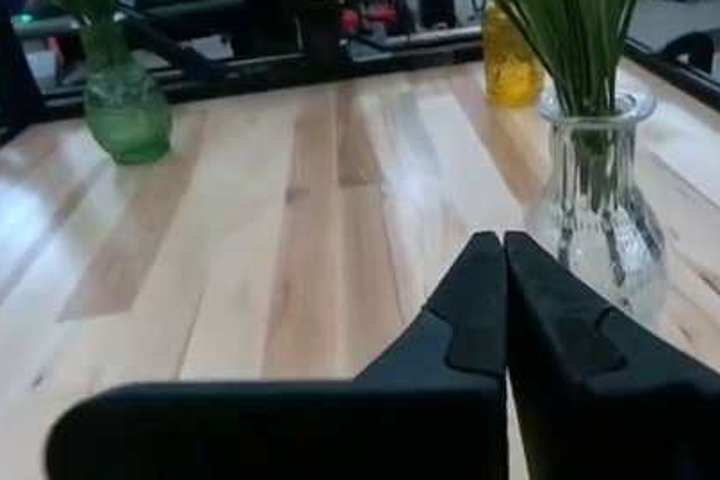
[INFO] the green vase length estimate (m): 0.12
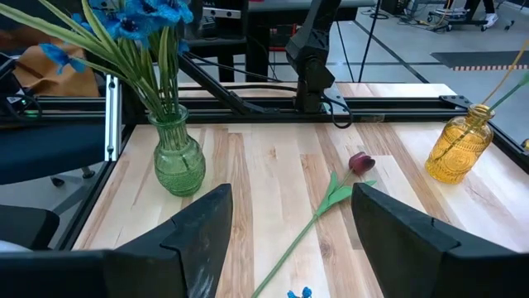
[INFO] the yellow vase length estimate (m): 0.13
